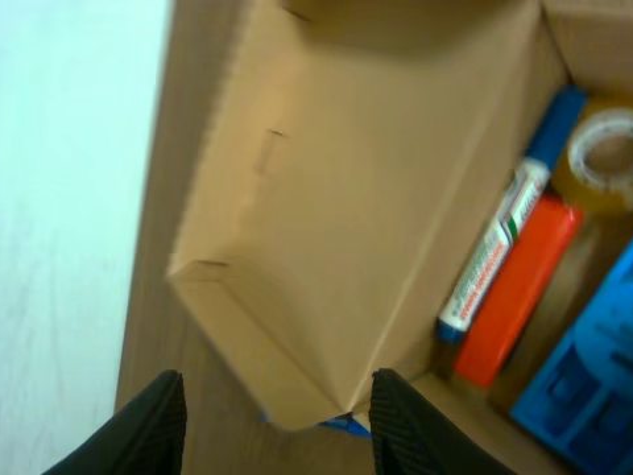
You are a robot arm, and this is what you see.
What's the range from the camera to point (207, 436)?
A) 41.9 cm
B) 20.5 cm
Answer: A)
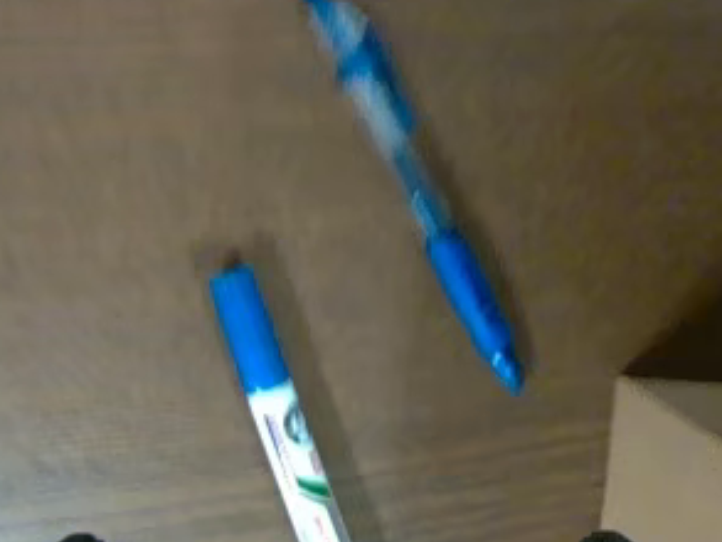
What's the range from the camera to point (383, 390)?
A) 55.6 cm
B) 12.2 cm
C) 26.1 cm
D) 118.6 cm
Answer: C)
